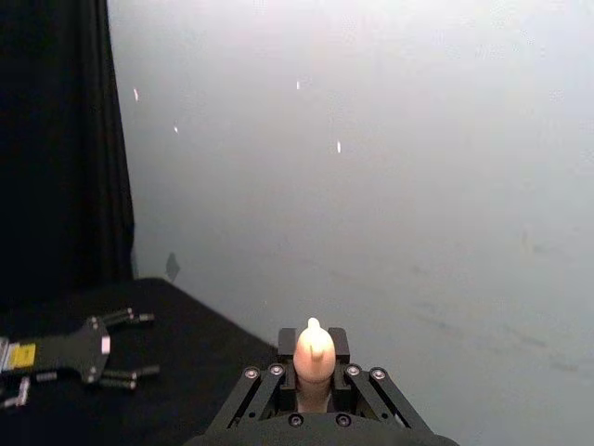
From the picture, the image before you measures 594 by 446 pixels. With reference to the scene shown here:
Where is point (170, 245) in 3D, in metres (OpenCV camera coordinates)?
(-0.299, 0.054, 0.876)

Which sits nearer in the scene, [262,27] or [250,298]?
[262,27]

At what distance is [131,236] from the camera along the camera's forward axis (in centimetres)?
101.4

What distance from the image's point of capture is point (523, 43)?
13.12 inches

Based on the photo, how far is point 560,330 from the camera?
0.350 m

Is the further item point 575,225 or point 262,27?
point 262,27

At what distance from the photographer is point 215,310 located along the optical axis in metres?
0.775

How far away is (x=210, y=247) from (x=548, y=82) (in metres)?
0.613

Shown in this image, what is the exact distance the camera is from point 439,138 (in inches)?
15.78

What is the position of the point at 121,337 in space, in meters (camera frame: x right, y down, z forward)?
(-0.319, 0.210, 0.666)

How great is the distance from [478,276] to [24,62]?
1005mm

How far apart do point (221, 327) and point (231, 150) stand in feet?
1.108

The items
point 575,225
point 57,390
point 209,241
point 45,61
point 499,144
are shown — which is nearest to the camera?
point 575,225

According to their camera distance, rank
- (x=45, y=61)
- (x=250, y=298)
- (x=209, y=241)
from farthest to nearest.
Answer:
(x=45, y=61), (x=209, y=241), (x=250, y=298)

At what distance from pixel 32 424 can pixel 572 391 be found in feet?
2.042

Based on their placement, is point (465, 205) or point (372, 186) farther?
point (372, 186)

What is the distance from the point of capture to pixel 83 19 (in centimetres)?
86.9

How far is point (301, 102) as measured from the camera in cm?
52.8

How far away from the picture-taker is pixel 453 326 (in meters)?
0.424

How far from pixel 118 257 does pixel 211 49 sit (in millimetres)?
629

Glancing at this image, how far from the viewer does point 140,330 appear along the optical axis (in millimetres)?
690

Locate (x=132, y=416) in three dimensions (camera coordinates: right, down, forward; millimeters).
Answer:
(-217, 258, 483)

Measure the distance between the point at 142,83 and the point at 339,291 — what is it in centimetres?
67.1
